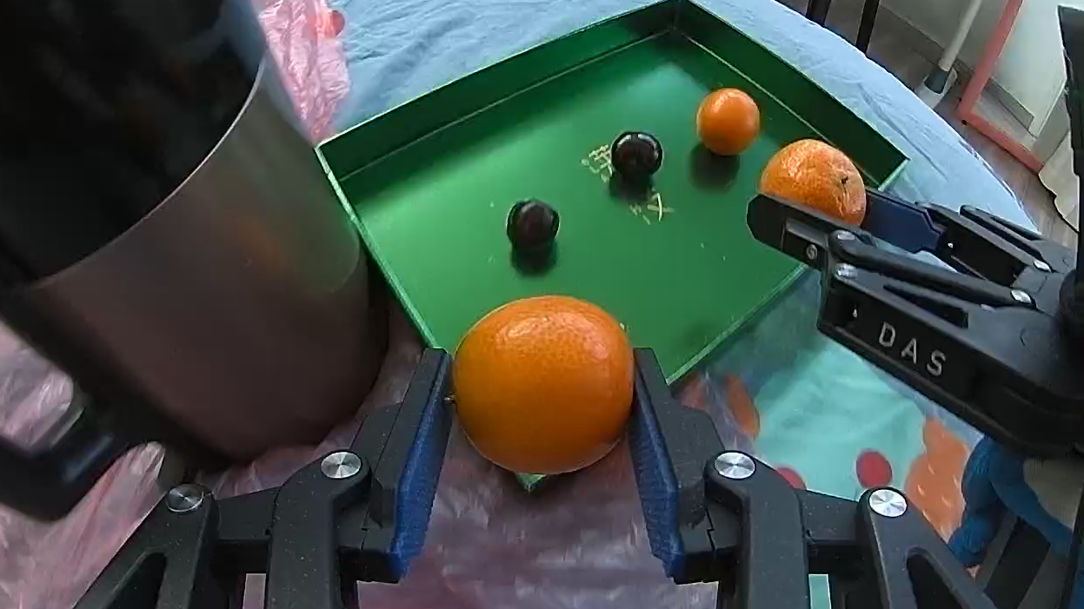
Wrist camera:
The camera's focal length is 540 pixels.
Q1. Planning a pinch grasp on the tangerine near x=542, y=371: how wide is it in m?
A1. 0.036 meters

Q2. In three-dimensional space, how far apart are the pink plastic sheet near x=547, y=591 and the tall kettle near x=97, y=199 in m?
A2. 0.197 meters

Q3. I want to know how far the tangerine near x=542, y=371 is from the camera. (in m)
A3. 0.096 meters

